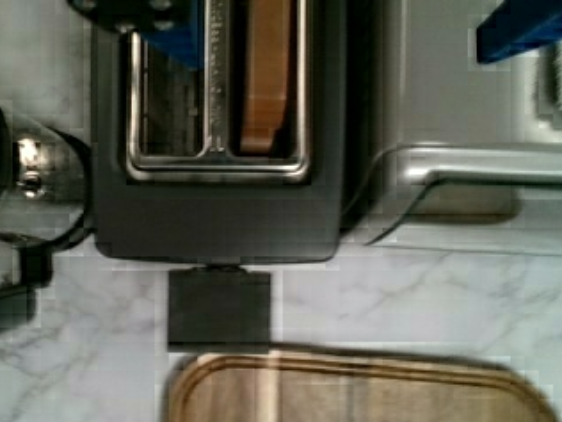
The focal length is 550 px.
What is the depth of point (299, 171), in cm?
28.7
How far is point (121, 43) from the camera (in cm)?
29.3
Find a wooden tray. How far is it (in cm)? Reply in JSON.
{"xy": [283, 389], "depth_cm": 44.0}
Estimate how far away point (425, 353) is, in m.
0.45
